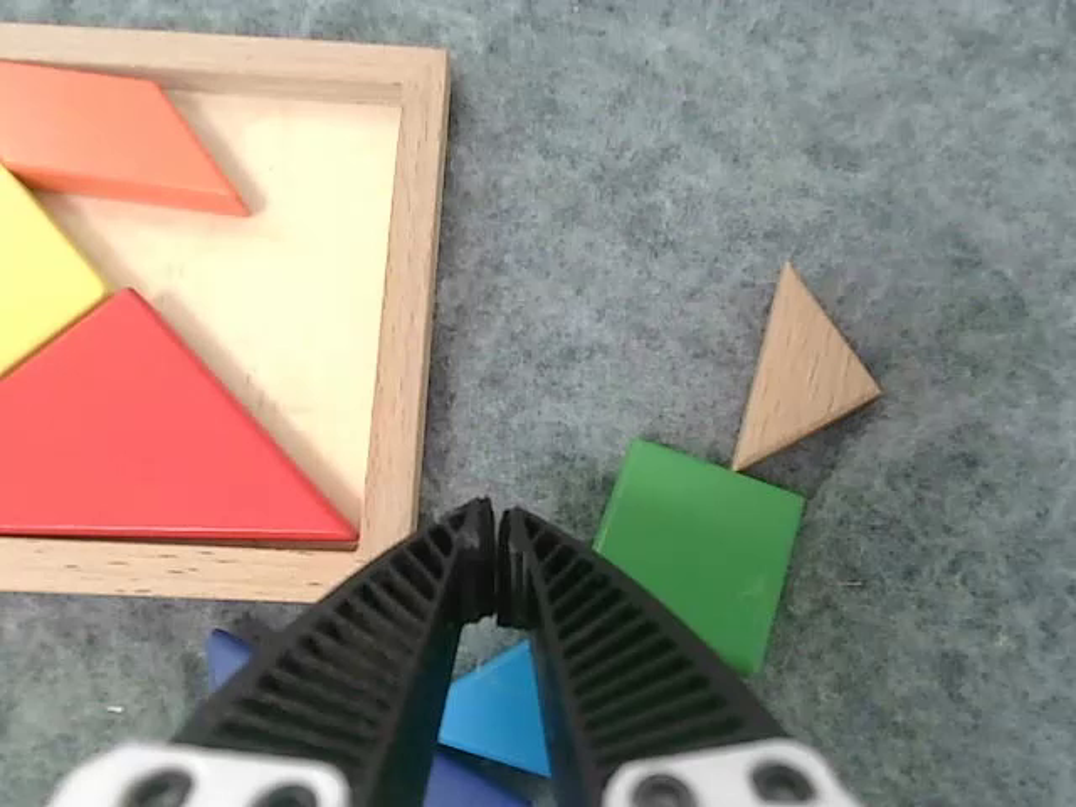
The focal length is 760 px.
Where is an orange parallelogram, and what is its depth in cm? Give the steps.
Position in the image: (110, 142)
Edge pixels: (116, 199), (132, 77)
Size in pixels = √((132 − 116)² + (199 − 77)²) = 123 px
Real size ≈ 2.7 cm
Depth = focal length × real size ÷ size in pixels = 760 × 2.7 ÷ 123 = 16.7 cm
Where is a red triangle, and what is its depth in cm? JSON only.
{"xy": [153, 444], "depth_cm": 14.8}
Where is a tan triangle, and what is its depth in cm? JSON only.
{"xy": [802, 372], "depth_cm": 16.1}
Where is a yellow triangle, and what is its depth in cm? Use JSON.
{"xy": [34, 278], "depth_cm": 15.4}
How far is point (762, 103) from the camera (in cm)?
18.4
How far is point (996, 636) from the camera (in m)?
0.15
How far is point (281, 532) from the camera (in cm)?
14.5
